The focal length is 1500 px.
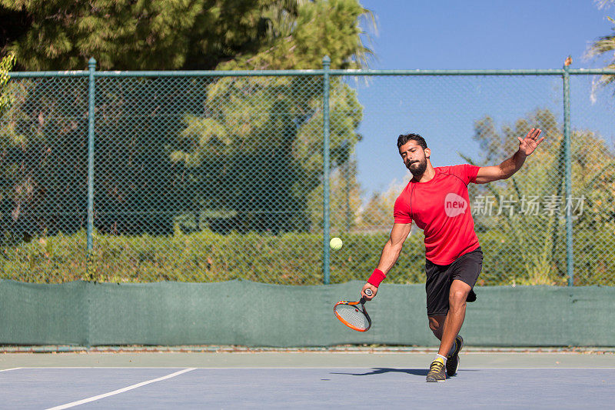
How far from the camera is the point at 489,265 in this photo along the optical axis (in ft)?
59.4

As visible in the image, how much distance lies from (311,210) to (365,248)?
2.63ft

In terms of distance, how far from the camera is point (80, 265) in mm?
18344

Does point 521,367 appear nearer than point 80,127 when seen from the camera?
Yes

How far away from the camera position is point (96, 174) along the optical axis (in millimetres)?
18766

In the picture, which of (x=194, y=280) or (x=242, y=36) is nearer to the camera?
(x=194, y=280)

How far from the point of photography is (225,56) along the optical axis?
31.6m

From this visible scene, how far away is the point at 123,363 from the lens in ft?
51.5

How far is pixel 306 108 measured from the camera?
62.9ft

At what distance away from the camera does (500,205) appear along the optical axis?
18.6 meters

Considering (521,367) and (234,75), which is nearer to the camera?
(521,367)

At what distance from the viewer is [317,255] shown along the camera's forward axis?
17906 mm

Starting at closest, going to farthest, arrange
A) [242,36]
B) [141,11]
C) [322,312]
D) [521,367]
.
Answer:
[521,367]
[322,312]
[141,11]
[242,36]

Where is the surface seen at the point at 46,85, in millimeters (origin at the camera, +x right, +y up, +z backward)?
(-3356, 1532, -19234)

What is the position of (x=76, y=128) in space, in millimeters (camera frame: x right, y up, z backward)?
(-2985, 983, -19328)

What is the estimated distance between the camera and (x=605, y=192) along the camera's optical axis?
59.8ft

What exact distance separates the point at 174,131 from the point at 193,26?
726cm

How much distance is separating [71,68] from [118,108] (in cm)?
578

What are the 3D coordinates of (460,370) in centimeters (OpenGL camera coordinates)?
(145, -156, -1410)

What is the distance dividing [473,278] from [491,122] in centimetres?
630

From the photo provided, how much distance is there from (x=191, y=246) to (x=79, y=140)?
81.7 inches

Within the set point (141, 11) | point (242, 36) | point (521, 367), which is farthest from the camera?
point (242, 36)

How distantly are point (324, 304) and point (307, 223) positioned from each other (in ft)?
3.93
